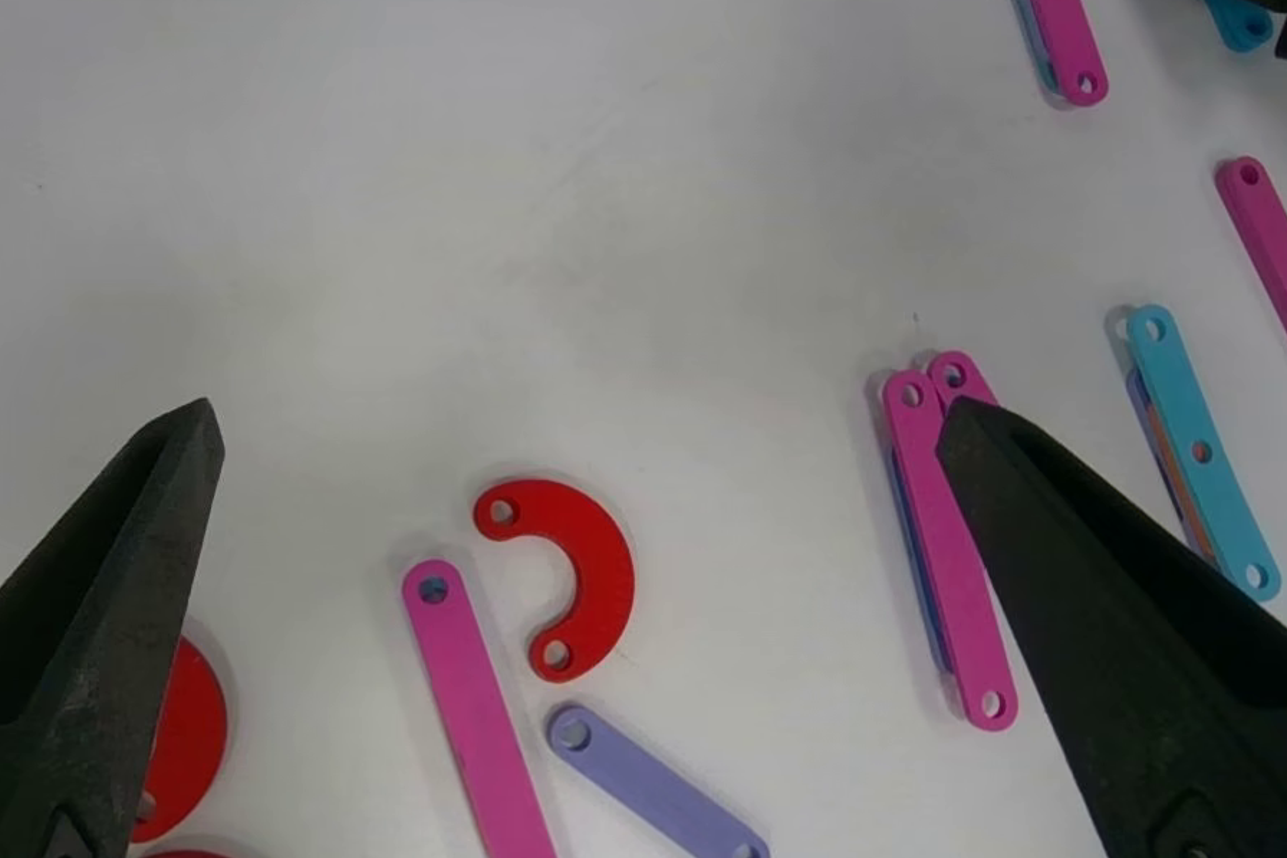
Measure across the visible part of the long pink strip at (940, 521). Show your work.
Actual span: about 13.0 cm
Opposite edges: (902, 373), (995, 729)
Span in the image = sqrt((995 - 902)^2 + (729 - 373)^2) = 368 px
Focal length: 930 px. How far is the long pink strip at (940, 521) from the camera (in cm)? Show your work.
Distance = focal length * actual span / span in the image = 930 * 13.0 / 368 = 32.9 cm
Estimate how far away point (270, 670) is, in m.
0.294
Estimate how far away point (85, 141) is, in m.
0.312
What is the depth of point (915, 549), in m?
0.333
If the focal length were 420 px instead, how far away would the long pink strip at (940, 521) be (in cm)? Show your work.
Distance = focal length * actual span / span in the image = 420 * 13.0 / 368 = 14.8 cm
